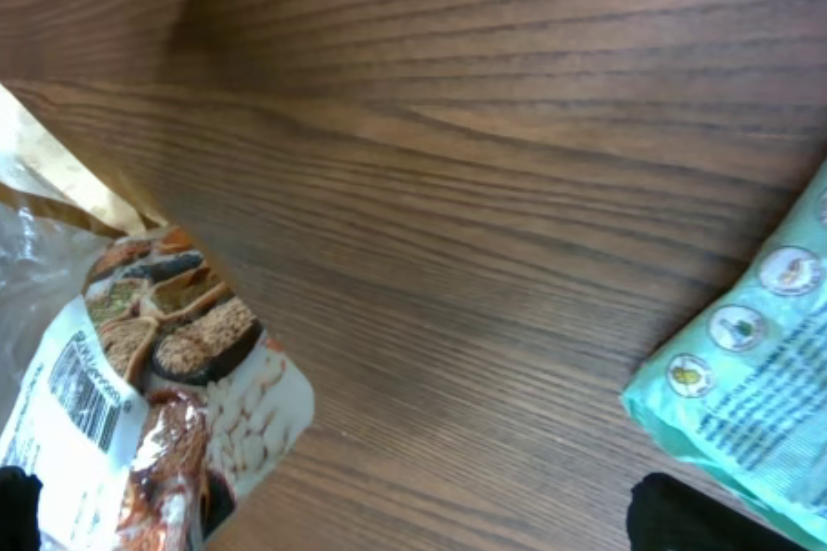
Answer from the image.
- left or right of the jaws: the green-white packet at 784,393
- right
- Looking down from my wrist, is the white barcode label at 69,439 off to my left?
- yes
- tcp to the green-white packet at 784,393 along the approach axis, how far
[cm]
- 5.4 cm
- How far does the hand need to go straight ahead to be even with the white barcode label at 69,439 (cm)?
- 2.1 cm
